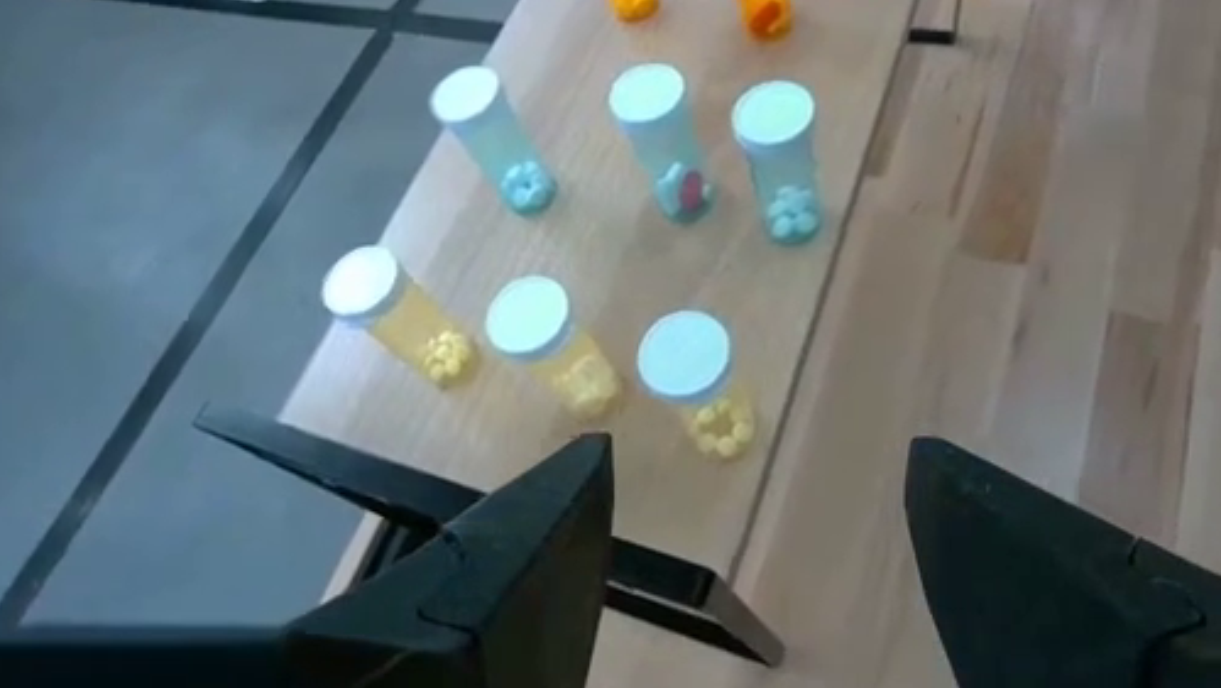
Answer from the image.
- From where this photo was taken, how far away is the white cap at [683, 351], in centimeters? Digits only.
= 22.1
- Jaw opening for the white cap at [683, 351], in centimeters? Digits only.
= 2.6
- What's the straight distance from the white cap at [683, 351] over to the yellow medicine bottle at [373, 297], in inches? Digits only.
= 4.2
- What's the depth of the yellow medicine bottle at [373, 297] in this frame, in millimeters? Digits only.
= 255
